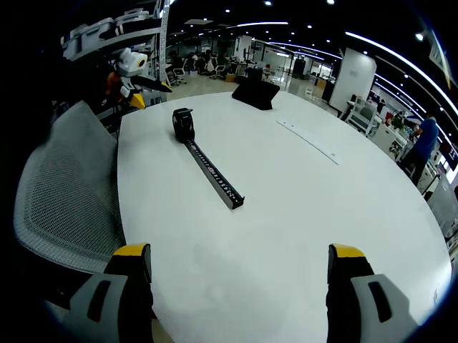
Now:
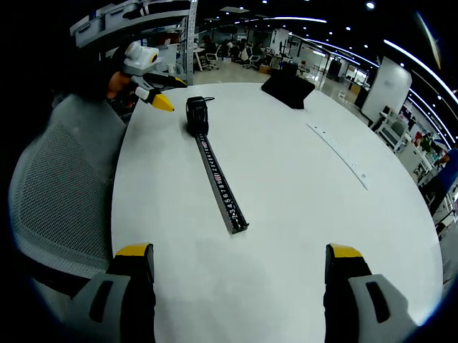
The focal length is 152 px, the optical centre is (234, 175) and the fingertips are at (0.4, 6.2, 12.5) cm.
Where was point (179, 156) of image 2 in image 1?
[172, 160]
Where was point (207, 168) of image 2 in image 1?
[200, 166]
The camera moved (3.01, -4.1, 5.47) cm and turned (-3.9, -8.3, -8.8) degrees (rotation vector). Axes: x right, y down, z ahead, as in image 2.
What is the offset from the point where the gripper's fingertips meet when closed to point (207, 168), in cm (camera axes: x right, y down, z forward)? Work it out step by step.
Match in image 1: (200, 166)
Lens distortion: small
Without the rotation = (200, 166) rotated by (3.9, 8.3, 8.8) degrees = (225, 153)
Disparity in x = 225 − 207 = 18 px
Pixels from centre = 225 − 234 = -9 px
Depth = (focal length × move right − pixels from centre × move ahead) ÷ disparity = (152 × 3.01 − (-9) × 5.47) ÷ 18 = (457.52 − (-49.23)) ÷ 18 = 506.75 ÷ 18 = 28.2 cm
Right of the camera ≈ -5.1 cm
Down from the camera ≈ -1.1 cm
Offset = (right, down, depth) − fingertips = (-5.1, -1.1, 28.2) − (0.4, 6.2, 12.5) = (-5.5, -7.3, 15.7) cm
Between the fingers? no
